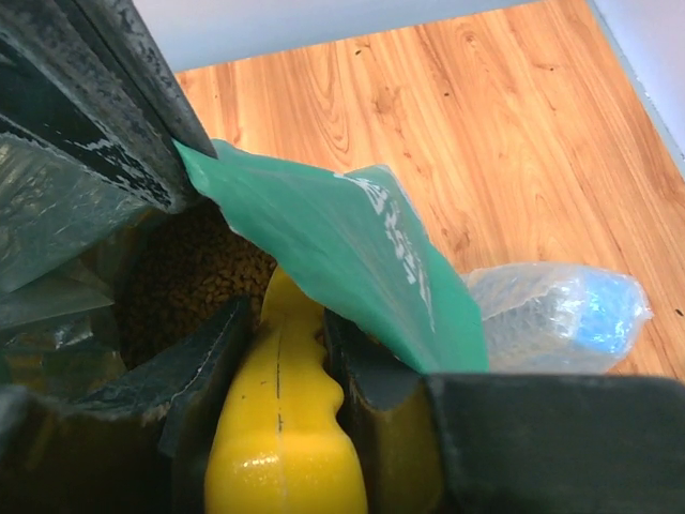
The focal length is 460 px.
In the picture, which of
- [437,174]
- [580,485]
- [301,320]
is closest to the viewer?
[580,485]

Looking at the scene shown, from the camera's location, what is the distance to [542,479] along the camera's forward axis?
0.101 ft

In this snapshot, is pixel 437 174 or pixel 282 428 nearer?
pixel 282 428

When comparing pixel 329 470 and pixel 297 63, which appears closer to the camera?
pixel 329 470

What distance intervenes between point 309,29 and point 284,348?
0.556 metres

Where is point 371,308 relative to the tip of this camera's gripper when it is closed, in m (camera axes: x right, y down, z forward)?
(0.024, -0.007, -0.056)

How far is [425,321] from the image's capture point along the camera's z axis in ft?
0.401

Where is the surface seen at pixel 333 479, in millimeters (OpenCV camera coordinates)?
(-1, 31, 63)

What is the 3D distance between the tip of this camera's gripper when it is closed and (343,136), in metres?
0.396

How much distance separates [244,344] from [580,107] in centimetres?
53.4

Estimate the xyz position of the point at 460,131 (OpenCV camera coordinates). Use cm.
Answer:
(12.9, -13.9, 51.6)

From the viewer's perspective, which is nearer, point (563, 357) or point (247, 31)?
point (563, 357)

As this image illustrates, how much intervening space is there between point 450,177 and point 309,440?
0.459 metres

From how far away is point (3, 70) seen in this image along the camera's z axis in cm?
6.1

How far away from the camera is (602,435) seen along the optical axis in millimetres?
33

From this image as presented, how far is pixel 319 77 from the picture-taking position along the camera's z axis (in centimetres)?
54.1

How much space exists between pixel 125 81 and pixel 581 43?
625 mm

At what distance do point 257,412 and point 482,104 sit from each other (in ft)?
1.722

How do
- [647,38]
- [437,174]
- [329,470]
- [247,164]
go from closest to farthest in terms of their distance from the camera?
1. [329,470]
2. [247,164]
3. [437,174]
4. [647,38]

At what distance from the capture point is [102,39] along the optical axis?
6.2 cm

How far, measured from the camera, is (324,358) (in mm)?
104

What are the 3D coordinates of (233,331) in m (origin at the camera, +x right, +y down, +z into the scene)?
(-0.027, 0.019, 0.113)

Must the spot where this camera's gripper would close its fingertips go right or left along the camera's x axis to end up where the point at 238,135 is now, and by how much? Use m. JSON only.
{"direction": "left", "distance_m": 0.101}

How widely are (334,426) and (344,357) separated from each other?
2.2cm

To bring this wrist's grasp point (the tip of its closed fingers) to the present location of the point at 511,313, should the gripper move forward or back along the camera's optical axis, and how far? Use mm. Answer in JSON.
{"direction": "forward", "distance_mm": 112}

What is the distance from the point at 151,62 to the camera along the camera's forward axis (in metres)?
0.068

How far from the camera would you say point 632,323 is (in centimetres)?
23.3
